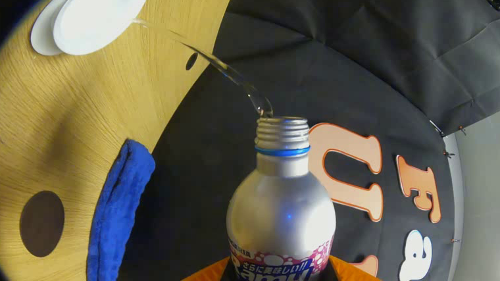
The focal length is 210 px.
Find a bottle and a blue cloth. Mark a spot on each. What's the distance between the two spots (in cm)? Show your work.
Bottle: pixel (279, 218), depth ≈ 9.2 cm
Blue cloth: pixel (133, 167), depth ≈ 31.8 cm
Gap across the image ≈ 26.0 cm
Depth gap = 31.8 - 9.2 = 22.6 cm
Straight-line distance = √(gap across the image² + depth gap²) = √(26.0² + 22.6²) = 34.4 cm
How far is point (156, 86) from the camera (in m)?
0.36
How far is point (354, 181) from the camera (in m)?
0.60
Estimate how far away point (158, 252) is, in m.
0.41
